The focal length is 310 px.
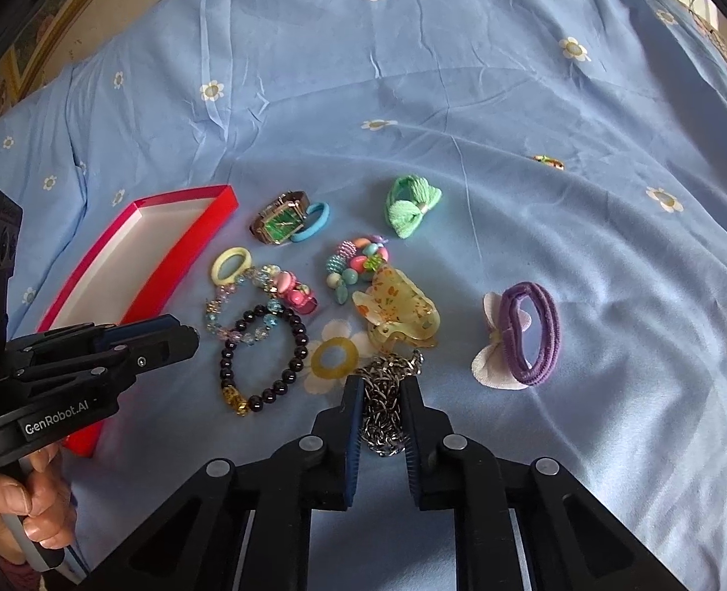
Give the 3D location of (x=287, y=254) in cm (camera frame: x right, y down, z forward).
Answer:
(-5.7, -3.0, 22.2)

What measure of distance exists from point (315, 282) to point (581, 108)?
40.7 cm

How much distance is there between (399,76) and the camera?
1.171 feet

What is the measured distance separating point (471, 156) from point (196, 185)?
1.334 feet

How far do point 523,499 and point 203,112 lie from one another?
61.2cm

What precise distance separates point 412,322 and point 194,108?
0.554m

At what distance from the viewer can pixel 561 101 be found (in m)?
0.280

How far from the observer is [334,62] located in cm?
37.7

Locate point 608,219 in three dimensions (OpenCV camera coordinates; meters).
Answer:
(0.168, -0.054, 0.157)

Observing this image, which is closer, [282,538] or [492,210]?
[282,538]

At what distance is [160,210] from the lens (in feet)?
1.084

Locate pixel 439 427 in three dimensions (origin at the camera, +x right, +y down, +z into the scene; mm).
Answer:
(23, 41, 87)

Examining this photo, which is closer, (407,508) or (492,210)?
(407,508)

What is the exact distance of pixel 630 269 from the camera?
0.135 metres

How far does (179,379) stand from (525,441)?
0.189 metres

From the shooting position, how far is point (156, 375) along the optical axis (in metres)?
0.167

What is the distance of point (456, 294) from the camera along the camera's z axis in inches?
6.36

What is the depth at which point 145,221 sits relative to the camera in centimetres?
33.7

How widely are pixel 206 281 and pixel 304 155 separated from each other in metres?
0.180

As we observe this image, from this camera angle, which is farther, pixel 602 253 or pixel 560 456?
pixel 602 253

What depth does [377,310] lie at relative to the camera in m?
0.144

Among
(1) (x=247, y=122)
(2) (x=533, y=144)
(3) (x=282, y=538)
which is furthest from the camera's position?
(1) (x=247, y=122)

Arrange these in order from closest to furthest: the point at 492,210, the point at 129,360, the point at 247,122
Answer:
1. the point at 129,360
2. the point at 492,210
3. the point at 247,122
